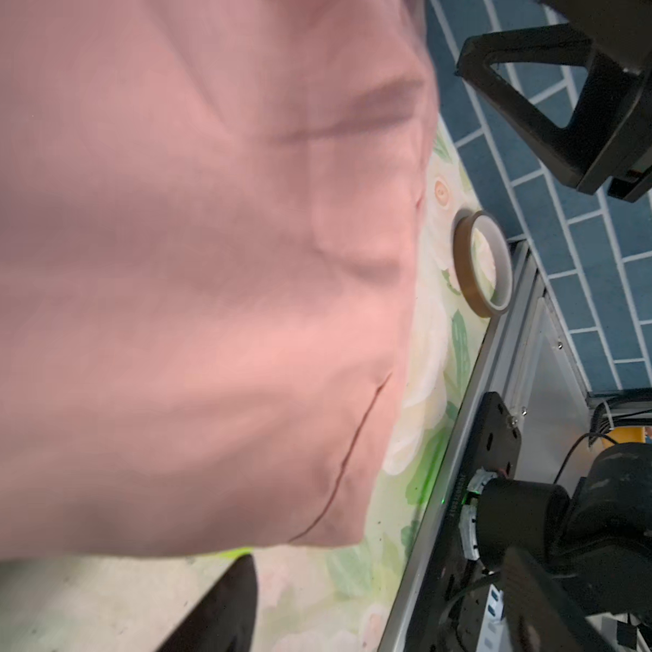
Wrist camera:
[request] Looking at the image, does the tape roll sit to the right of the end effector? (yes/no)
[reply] yes
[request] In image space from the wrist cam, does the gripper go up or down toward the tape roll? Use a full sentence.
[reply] For pointing at the tape roll, the required shift in the wrist image is up.
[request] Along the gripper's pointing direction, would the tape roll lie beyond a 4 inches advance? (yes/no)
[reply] yes
